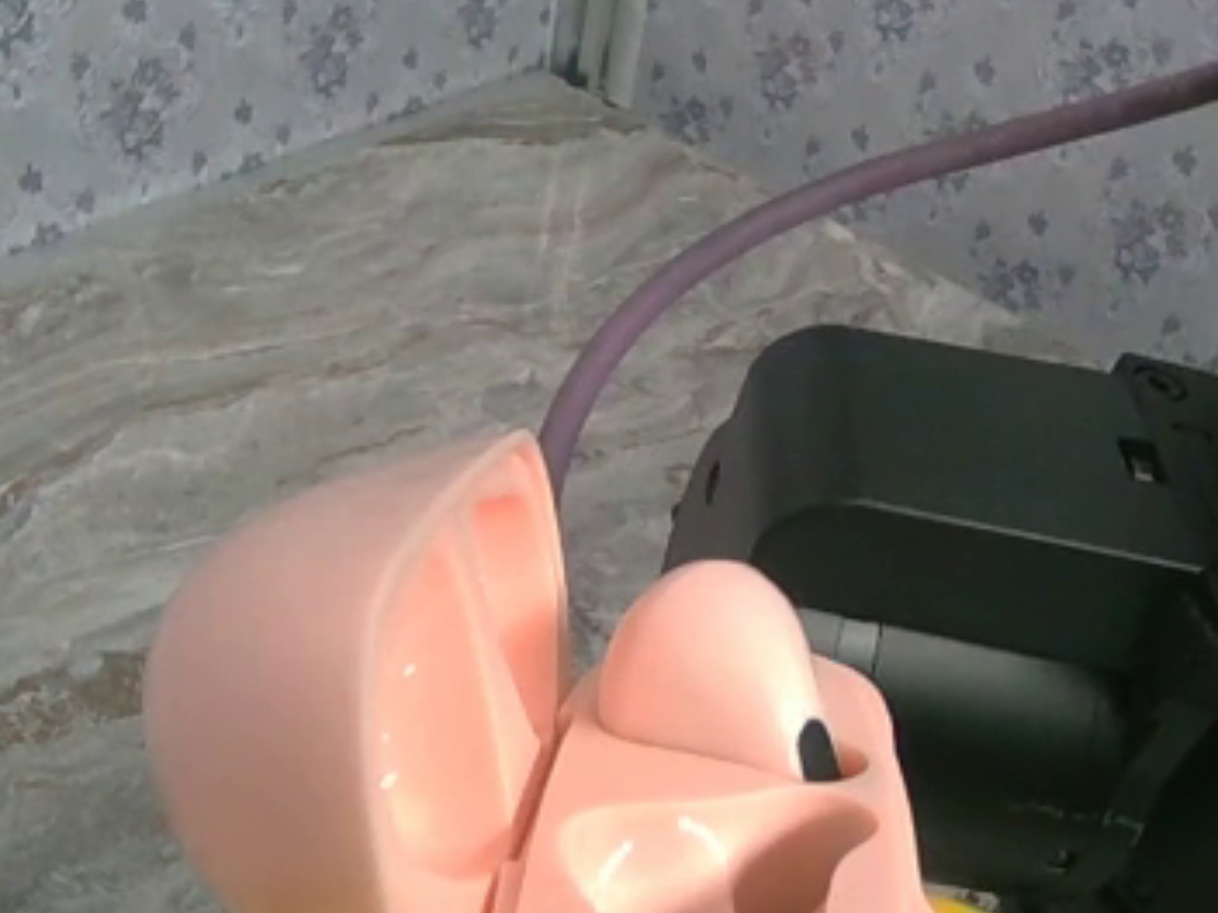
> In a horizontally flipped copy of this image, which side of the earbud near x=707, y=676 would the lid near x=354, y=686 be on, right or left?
Right.
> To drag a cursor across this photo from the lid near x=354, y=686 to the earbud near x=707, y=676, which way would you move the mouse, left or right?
Right.
